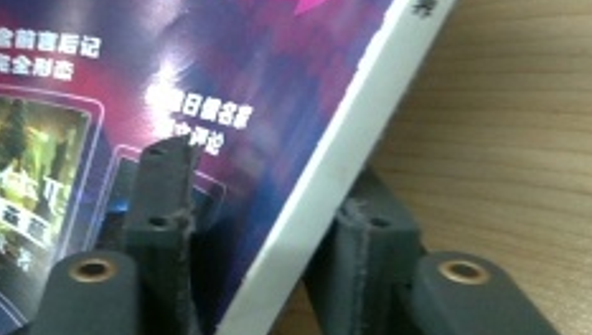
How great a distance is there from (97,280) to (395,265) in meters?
0.04

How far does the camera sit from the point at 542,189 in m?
0.14

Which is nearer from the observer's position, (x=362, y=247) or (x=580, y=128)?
(x=362, y=247)

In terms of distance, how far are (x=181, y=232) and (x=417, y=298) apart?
0.03 m

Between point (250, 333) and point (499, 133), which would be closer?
point (250, 333)

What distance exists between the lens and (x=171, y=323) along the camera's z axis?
0.08 metres

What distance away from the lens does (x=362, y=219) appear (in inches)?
2.98

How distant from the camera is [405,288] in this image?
75 millimetres

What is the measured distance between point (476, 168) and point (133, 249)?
0.340 feet

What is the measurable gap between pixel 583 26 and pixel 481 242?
63 millimetres

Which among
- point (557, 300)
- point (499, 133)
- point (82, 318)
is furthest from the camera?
point (499, 133)

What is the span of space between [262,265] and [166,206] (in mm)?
17

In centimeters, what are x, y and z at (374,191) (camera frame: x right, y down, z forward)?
(1.1, 0.3, 8.4)

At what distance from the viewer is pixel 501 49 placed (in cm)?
16.2

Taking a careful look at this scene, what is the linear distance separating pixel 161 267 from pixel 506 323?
0.04 meters

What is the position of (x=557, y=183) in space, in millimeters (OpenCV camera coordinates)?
(59, 4, 139)

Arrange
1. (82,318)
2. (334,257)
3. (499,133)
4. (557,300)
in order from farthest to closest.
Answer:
(499,133), (557,300), (334,257), (82,318)

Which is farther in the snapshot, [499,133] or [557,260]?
[499,133]

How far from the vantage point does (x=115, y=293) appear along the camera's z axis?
0.207 feet

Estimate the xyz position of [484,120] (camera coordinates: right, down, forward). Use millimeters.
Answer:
(48, -13, 156)

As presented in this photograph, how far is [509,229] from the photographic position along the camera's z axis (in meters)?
0.14

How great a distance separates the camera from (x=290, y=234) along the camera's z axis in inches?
3.16

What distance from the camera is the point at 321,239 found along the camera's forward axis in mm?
82
